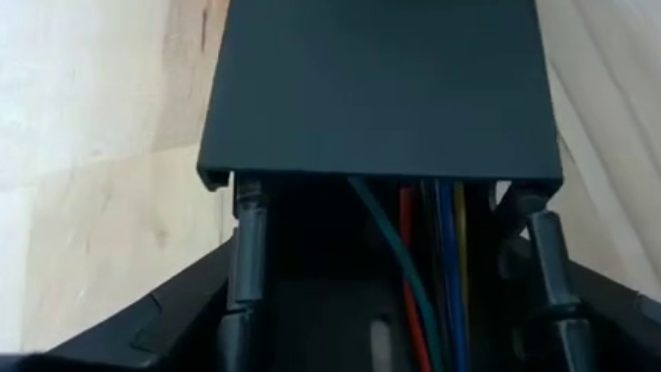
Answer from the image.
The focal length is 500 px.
What depth would a depth sensor at the camera report for the surface at 317,66?
A) 4 cm B) 14 cm C) 26 cm D) 8 cm
-> D
How far does the surface at 194,202 lie from the point of view of this shot?
A) 13 cm B) 43 cm C) 7 cm D) 24 cm
-> A
Depth comparison between the surface at 239,360 and the surface at 647,265: which is farther?
A) the surface at 239,360 B) the surface at 647,265
-> B
